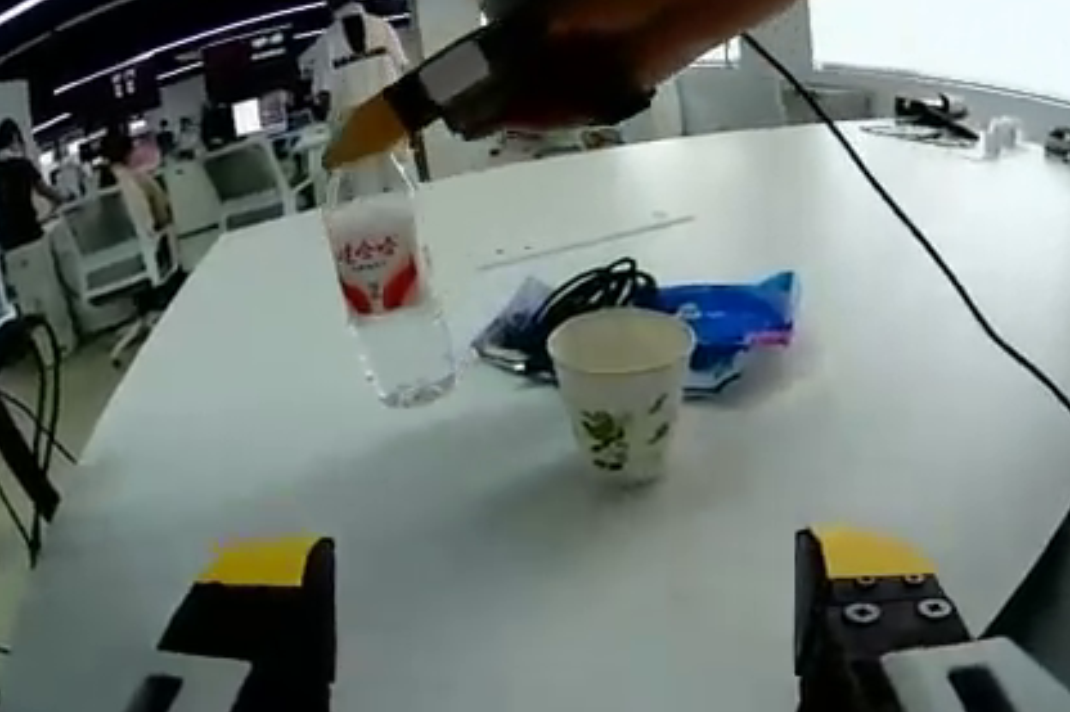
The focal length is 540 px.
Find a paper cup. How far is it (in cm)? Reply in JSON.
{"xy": [603, 389], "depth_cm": 25.3}
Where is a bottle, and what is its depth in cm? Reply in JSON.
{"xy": [397, 317], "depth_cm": 29.8}
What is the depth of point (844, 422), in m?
0.306
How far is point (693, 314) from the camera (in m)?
0.406
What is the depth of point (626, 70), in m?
0.277
